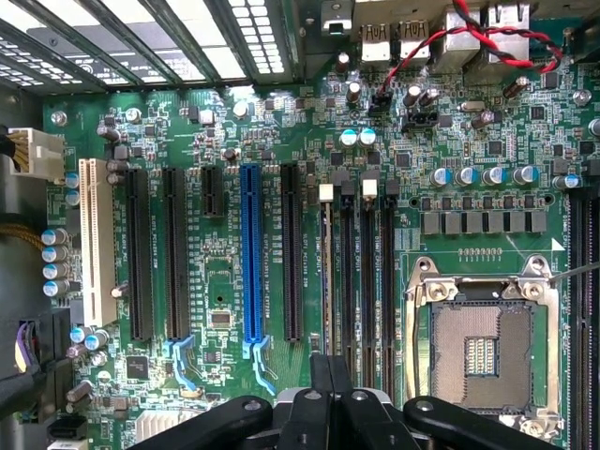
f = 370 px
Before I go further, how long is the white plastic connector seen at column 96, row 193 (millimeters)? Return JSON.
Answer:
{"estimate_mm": 84}
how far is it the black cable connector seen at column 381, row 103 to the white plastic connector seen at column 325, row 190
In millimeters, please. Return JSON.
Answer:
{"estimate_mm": 51}
